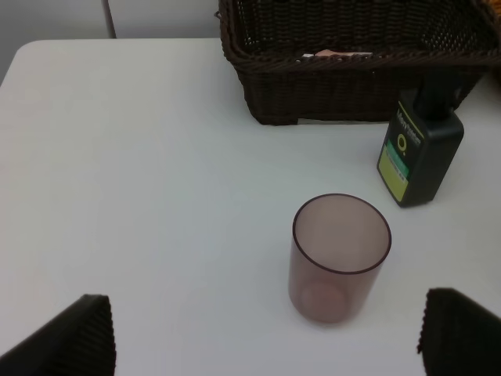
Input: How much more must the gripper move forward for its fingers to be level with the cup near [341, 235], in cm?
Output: 23.2
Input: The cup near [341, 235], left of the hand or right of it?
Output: right
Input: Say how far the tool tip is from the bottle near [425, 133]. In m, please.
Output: 0.310
